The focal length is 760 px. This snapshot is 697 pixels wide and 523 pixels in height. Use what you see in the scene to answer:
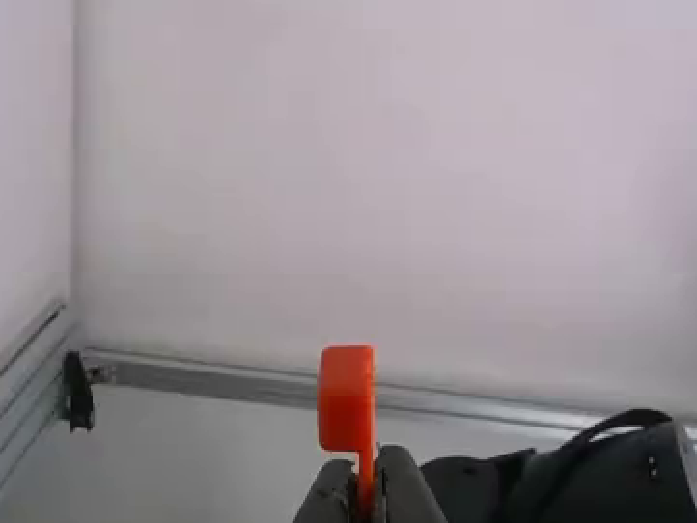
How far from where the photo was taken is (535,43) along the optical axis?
88.5 cm

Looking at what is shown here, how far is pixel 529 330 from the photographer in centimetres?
102.0

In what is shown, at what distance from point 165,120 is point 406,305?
394 mm

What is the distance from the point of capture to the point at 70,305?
1.000 meters

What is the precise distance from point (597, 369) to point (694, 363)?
13.2 centimetres

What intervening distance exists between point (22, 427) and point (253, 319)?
0.315 meters

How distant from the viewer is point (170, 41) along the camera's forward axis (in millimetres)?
903

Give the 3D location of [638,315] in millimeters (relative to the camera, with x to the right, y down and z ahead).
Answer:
(388, 72, 1005)

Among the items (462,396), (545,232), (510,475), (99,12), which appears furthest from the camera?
(462,396)

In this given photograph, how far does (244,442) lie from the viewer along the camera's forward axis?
0.961 meters

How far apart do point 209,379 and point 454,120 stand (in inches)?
18.44

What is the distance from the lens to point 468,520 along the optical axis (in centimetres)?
29.6

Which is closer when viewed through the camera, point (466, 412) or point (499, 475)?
point (499, 475)

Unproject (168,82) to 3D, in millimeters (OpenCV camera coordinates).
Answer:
(-221, -221, 920)

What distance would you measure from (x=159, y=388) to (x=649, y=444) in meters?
0.843

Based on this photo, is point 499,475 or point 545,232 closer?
point 499,475

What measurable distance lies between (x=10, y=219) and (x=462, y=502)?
0.665 metres

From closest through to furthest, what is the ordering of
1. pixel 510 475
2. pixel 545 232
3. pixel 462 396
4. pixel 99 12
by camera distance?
pixel 510 475 → pixel 99 12 → pixel 545 232 → pixel 462 396

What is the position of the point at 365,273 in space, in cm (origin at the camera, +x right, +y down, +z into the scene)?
(2.3, 1.4, 99.9)

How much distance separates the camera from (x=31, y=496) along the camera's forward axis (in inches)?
33.04

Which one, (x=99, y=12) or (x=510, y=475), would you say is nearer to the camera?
(x=510, y=475)

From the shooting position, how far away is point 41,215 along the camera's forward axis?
0.892 m

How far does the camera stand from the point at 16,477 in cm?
84.1
